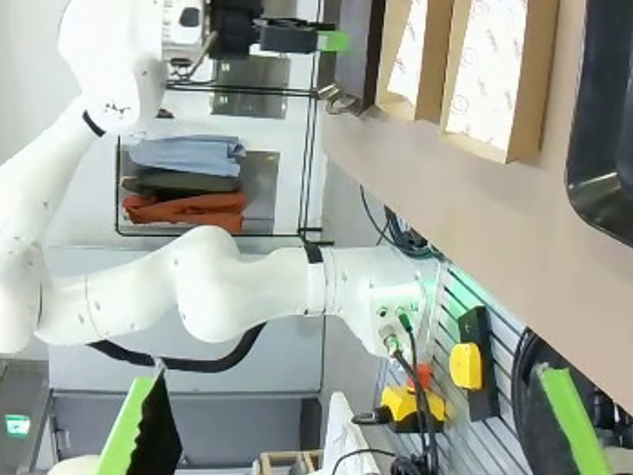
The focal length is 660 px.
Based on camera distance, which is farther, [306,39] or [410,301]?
[410,301]

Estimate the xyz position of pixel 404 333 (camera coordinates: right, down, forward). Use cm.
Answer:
(13.8, 15.3, 102.8)

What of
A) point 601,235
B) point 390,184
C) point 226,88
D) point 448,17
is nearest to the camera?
point 601,235

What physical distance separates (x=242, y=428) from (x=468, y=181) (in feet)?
14.955

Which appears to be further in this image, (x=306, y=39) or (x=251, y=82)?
(x=251, y=82)

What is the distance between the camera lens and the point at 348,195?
398.0 cm

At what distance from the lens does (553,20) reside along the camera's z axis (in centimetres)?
44.8

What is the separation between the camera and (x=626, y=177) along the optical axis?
366 mm

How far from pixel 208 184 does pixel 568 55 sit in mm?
3913

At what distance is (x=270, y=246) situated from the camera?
14.380ft

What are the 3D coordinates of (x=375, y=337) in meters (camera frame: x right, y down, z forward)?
(0.095, 0.162, 1.054)

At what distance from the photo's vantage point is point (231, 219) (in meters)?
4.251

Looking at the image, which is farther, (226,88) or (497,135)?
(226,88)

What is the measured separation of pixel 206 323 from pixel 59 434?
4150 mm

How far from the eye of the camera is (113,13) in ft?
2.319

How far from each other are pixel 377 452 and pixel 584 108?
34.43 inches

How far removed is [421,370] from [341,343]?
319.2cm

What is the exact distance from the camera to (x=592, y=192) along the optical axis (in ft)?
1.244

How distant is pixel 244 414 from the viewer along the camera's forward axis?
482.7 cm

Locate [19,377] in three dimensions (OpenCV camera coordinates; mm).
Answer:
(-2131, 1018, 4346)

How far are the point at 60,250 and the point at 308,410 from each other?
215.7 cm

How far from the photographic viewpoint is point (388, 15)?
0.768m

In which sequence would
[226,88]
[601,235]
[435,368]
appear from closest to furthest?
[601,235]
[435,368]
[226,88]
